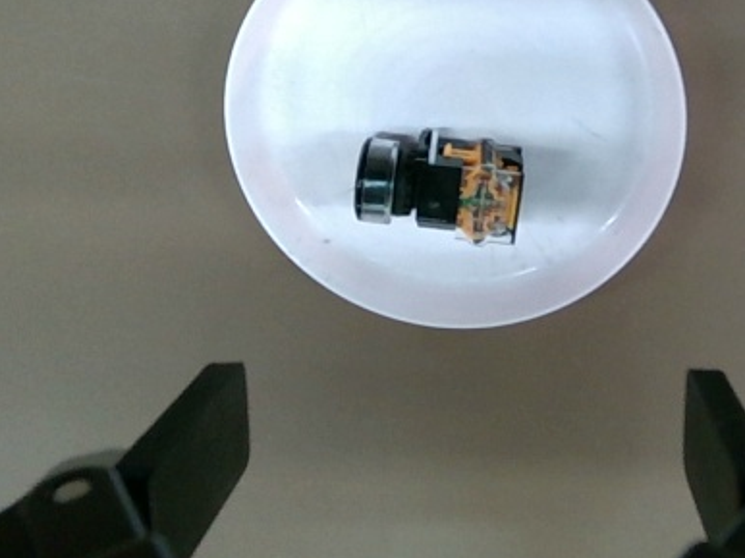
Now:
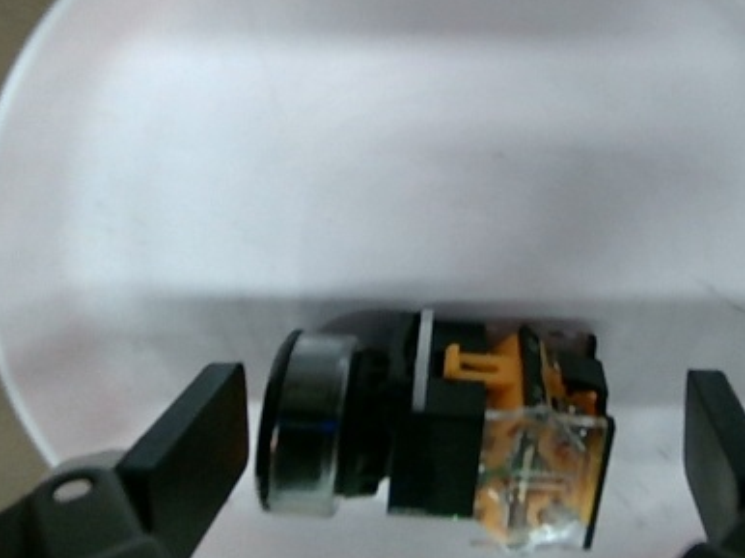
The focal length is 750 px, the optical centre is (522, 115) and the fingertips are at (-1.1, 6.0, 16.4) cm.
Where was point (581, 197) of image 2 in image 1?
[513, 73]
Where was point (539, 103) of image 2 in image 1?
[492, 25]
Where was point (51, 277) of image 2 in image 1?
[251, 111]
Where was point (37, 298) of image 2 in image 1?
[246, 124]
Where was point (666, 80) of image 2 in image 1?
[553, 14]
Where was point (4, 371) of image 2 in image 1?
[235, 165]
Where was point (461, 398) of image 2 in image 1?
[451, 161]
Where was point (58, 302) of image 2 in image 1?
[253, 126]
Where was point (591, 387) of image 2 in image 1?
[516, 163]
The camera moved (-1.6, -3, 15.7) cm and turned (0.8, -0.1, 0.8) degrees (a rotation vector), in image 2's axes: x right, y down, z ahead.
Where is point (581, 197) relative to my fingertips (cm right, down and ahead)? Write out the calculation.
In image 1: (513, 73)
Lens distortion: small
Without the rotation = (513, 73) rotated by (-0.8, 0.1, -0.8) degrees = (514, 84)
Parallax in y = 84 - 197 = -113 px
Pixels from centre = 84 - 115 = -31 px
Depth = (focal length * move down - pixels from centre * move ahead) / parallax = (750 * (-3) - (-31) * 15.7) / (-113) = (-2250 - (-486.7)) / (-113) = -1763.3 / (-113) = 15.6 cm
Right of the camera = (x - centre x) * depth / focal length = (581 - 522) * 15.6 / 750 = 1.2 cm
Down from the camera = (y - centre y) * depth / focal length = (197 - 115) * 15.6 / 750 = 1.7 cm
From the fingertips = (right, down, depth) - fingertips = (1.2, 1.7, 15.6) - (-1.1, 6.0, 16.4) = (2.3, -4.3, -0.8) cm
Is that point where the fingertips would close? no
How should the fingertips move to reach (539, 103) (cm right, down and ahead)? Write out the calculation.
In image 1: (492, 25)
Lens distortion: small
Without the rotation = (492, 25) rotated by (-0.8, 0.1, -0.8) degrees = (492, 36)
Parallax in y = 36 - 103 = -67 px
Pixels from centre = 36 - 115 = -79 px
Depth = (focal length * move down - pixels from centre * move ahead) / parallax = (750 * (-3) - (-79) * 15.7) / (-67) = (-2250 - (-1240.3)) / (-67) = -1009.7 / (-67) = 15.1 cm
Right of the camera = (x - centre x) * depth / focal length = (539 - 522) * 15.1 / 750 = 0.3 cm
Down from the camera = (y - centre y) * depth / focal length = (103 - 115) * 15.1 / 750 = -0.2 cm
From the fingertips = (right, down, depth) - fingertips = (0.3, -0.2, 15.1) - (-1.1, 6.0, 16.4) = (1.4, -6.2, -1.3) cm
Is that point where the fingertips would close? no
